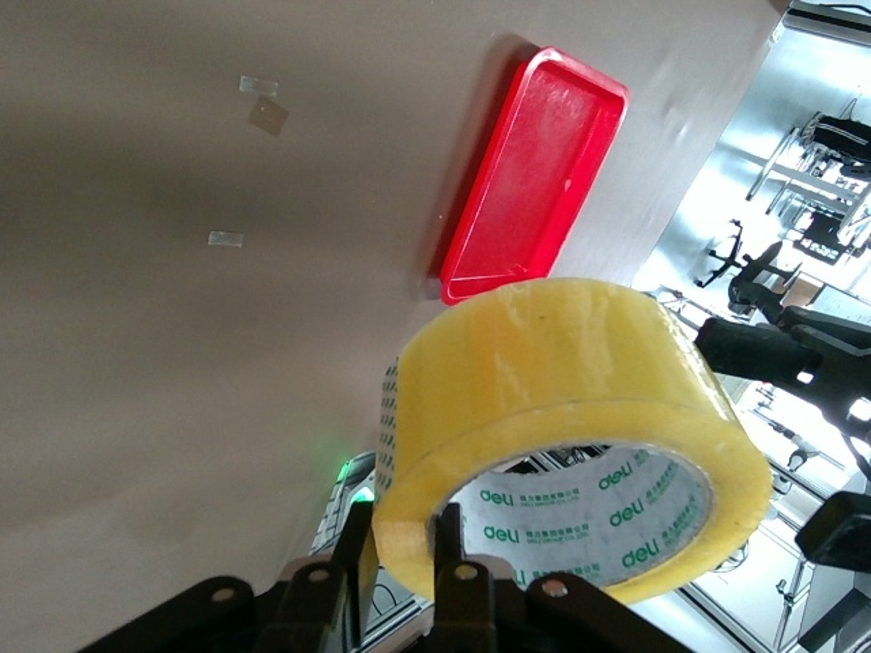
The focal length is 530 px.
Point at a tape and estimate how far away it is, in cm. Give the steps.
Position in the image: (549, 363)
Opposite edges: (381, 434), (752, 444)
Size in pixels = sqrt((752 - 381)^2 + (444 - 434)^2) = 371 px
Physical size ≈ 9.2 cm
Distance from the camera = focal length * physical size / size in pixels = 530 * 9.2 / 371 = 13.1 cm
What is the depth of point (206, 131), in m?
0.409
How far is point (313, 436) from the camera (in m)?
0.742
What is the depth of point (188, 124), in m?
0.397
